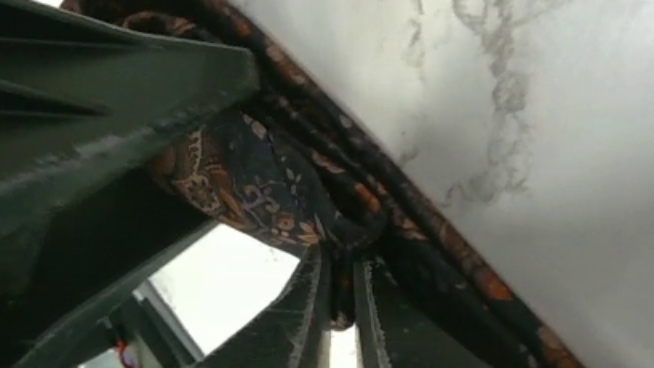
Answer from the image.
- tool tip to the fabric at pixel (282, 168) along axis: 0.013 m
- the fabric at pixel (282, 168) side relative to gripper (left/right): Left
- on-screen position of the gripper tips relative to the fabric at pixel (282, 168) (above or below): Below
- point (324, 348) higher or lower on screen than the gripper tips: Lower
